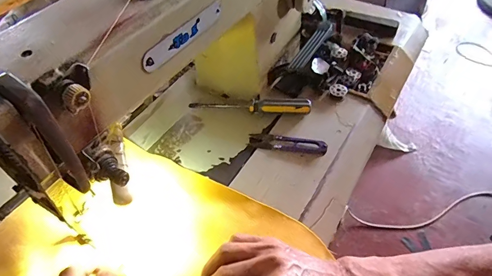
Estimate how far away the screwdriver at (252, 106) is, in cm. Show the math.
Edge pixels: (188, 106), (311, 106)
Actual size parallel to the image plane ~ 17.2 cm
Size in the image = 311 - 188 = 123 px
Focal length ~ 350 px
Depth = focal length * actual size / size in the image = 350 * 17.2 / 123 = 48.9 cm
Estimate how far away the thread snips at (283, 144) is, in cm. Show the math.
Edge pixels: (249, 139), (327, 149)
Actual size parallel to the image plane ~ 10.2 cm
Size in the image = sqrt((327 - 249)**2 + (149 - 139)**2) = 79 px
Depth = focal length * actual size / size in the image = 350 * 10.2 / 79 = 45.2 cm
